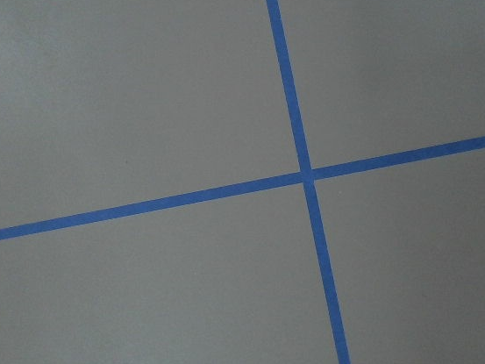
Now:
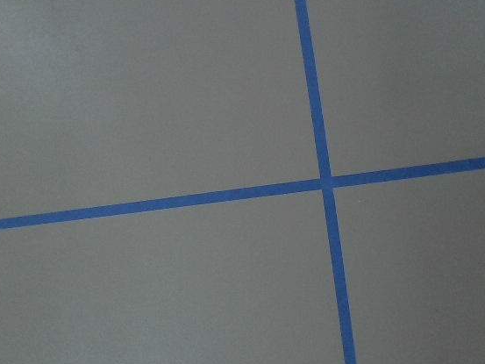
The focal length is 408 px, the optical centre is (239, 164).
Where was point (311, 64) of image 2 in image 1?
[285, 58]
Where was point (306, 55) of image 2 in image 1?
[280, 49]
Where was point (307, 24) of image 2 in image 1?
[279, 17]
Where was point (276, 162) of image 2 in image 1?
[256, 158]
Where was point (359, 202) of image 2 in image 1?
[340, 193]
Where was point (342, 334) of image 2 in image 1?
[331, 326]
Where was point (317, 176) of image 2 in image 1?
[298, 170]
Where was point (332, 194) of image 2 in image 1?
[313, 186]
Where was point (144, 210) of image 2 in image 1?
[124, 215]
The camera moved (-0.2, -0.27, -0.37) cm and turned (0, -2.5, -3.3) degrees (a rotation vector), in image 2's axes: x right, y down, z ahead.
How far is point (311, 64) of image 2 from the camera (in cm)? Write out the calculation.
Match in image 1: (285, 58)
Lens distortion: small
Without the rotation = (285, 58) rotated by (0, 2.5, 3.3) degrees = (309, 61)
Shift in y = 61 - 64 = -3 px, too small to triangulate
Estimated depth: about 36.7 cm
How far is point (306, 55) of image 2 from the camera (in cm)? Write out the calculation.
Match in image 1: (280, 49)
Lens distortion: small
Without the rotation = (280, 49) rotated by (0, 2.5, 3.3) degrees = (305, 51)
Shift in y = 51 - 55 = -4 px, too small to triangulate
Estimated depth: about 36.8 cm
